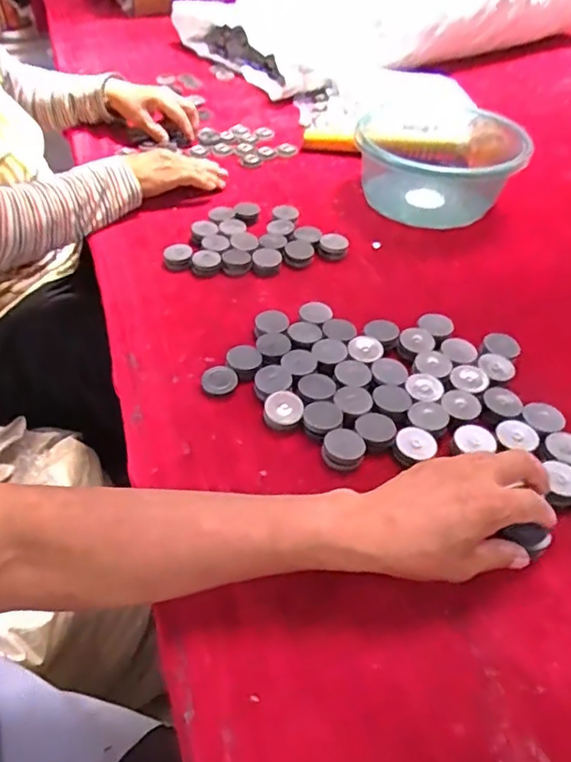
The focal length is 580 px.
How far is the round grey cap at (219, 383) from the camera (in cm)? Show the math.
Edges: (200, 381), (238, 381)
Physical size ≈ 3.6 cm
Apparent size = 238 − 200 = 38 px
Distance = focal length × physical size ÷ apparent size = 580 × 3.6 ÷ 38 = 54.9 cm
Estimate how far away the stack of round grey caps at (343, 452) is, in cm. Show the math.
Edges: (321, 449), (366, 449)
Physical size ≈ 3.8 cm
Apparent size = 366 − 321 = 45 px
Distance = focal length × physical size ÷ apparent size = 580 × 3.8 ÷ 45 = 49.0 cm
